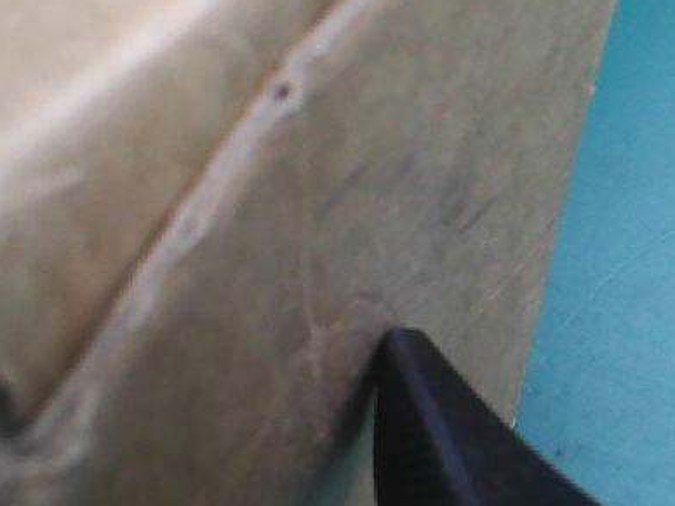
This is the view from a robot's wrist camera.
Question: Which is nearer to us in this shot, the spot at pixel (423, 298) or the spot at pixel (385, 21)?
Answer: The spot at pixel (385, 21).

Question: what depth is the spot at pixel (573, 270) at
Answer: 24.9 cm.

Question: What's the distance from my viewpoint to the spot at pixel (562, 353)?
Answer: 24.1 cm.

